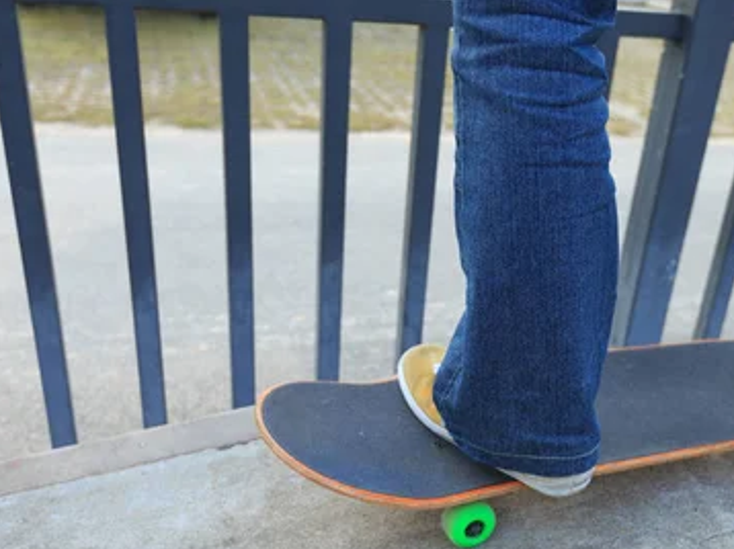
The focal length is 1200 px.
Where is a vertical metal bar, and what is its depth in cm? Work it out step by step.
Pixel: (240, 199)
Opposite edges: (232, 11), (245, 404)
Apparent size = √((245 - 232)² + (404 - 11)²) = 393 px
Real size ≈ 45.9 cm
Depth = focal length · real size / apparent size = 1200 · 45.9 / 393 = 140.2 cm
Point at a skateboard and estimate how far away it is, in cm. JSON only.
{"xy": [630, 427], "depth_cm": 132.4}
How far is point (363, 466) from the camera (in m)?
1.196
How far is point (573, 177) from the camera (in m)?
1.030
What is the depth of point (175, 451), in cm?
141.7
